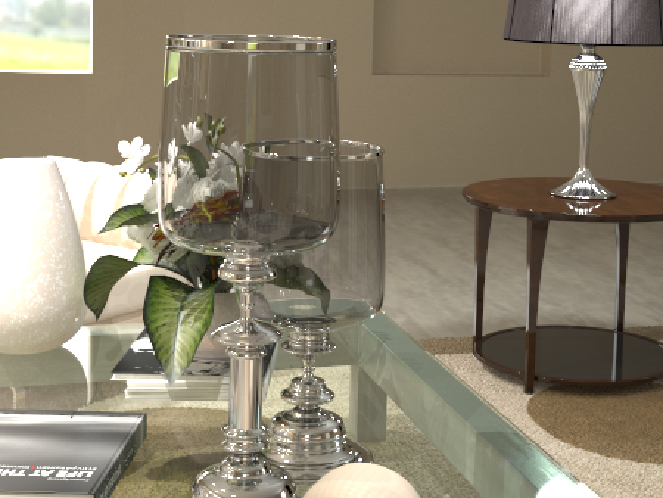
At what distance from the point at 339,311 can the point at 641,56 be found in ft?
18.5

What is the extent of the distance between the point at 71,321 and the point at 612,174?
201 inches

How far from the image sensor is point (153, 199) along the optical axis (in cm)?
247

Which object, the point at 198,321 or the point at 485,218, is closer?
the point at 198,321

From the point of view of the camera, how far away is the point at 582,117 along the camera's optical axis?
3567 millimetres

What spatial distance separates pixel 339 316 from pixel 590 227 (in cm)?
413

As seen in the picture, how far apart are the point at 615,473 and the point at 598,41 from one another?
1.10 metres

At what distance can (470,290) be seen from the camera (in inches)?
184

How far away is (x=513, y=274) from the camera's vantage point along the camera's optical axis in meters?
4.95

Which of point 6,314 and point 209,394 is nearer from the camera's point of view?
point 209,394

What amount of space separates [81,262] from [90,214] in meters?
1.01

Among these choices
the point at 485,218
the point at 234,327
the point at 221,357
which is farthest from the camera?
the point at 485,218

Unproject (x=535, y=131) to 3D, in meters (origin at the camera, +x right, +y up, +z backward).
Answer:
(1.13, 0.64, -7.15)

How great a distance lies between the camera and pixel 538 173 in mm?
7202

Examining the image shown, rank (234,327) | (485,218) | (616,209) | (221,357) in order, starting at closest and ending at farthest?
1. (234,327)
2. (221,357)
3. (616,209)
4. (485,218)

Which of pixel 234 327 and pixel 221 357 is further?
pixel 221 357

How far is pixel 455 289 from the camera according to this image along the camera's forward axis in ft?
15.4

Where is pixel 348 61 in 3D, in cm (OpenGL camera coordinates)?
(9, 99, -681)

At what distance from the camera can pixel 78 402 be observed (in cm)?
697

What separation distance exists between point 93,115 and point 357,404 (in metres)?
1.97

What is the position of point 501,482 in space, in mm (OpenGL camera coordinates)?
(715, -970, -5566)

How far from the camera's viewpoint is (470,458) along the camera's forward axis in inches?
221

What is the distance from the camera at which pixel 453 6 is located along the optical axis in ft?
23.1
